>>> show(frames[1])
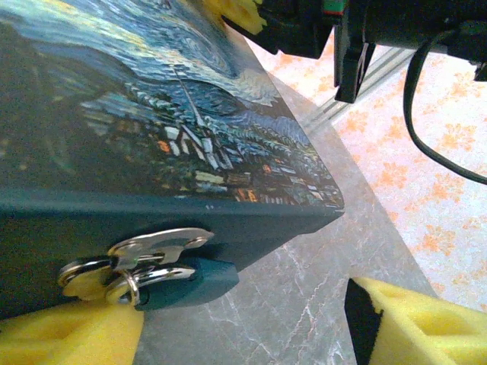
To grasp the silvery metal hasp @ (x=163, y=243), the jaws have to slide left.
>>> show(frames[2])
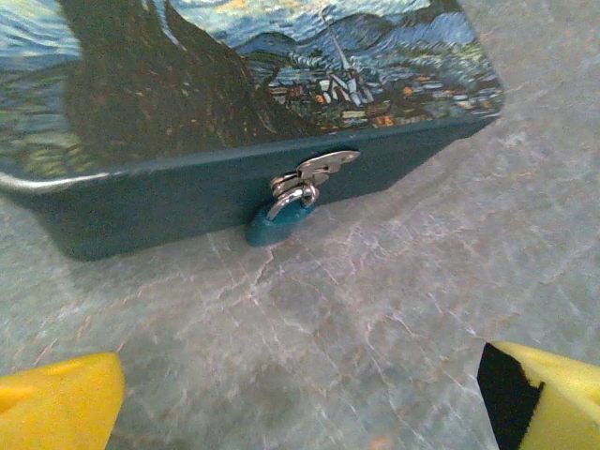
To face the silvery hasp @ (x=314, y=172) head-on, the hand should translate 0.4 cm right and 3.5 cm up.
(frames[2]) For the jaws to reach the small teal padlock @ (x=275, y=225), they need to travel 1.0 cm left, 0.7 cm up and 6.5 cm forward.
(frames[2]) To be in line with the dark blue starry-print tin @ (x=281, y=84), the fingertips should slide 0.6 cm left.
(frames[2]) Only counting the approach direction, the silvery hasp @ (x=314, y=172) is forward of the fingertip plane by 4.7 cm.
